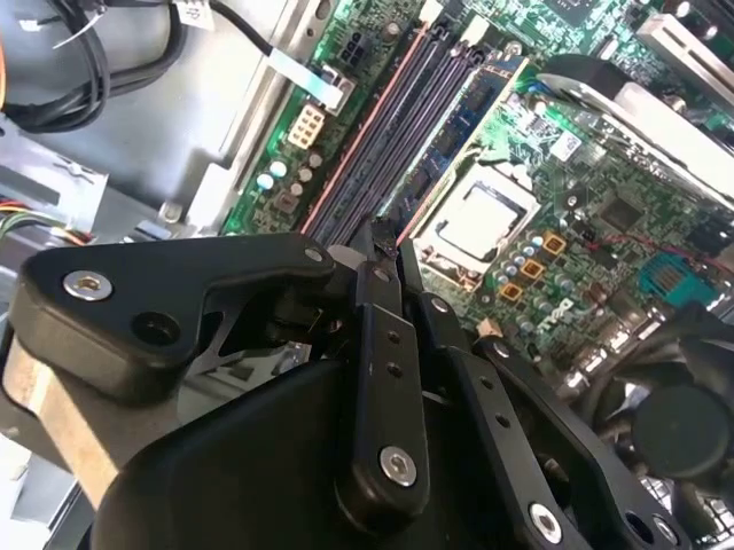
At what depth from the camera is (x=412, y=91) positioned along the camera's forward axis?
212 millimetres

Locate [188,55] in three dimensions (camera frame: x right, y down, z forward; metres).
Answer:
(-0.089, -0.110, 0.225)

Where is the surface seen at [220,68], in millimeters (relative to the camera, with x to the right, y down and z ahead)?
(-74, -105, 229)

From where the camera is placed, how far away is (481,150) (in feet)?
0.761

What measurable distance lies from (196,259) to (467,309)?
219mm

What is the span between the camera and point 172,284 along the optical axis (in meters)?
0.079

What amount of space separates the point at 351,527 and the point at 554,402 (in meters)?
0.064

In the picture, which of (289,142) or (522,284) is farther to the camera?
(522,284)

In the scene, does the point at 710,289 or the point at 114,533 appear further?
the point at 710,289

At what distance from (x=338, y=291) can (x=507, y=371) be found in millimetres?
45

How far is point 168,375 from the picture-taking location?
0.217 feet

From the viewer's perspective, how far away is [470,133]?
0.146m

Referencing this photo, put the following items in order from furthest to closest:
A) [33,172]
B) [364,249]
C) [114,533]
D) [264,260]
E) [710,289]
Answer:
[710,289], [33,172], [364,249], [264,260], [114,533]

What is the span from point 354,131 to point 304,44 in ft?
0.157

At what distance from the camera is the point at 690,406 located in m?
0.199

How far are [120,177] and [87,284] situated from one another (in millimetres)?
216

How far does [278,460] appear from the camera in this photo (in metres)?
0.064

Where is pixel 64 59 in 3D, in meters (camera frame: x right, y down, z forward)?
(-0.147, -0.106, 0.220)

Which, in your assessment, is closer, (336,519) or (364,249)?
(336,519)

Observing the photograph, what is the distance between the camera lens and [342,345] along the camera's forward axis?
0.099 metres

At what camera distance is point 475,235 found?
252mm

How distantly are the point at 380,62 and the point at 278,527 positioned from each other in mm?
203

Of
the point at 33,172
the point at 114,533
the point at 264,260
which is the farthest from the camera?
the point at 33,172
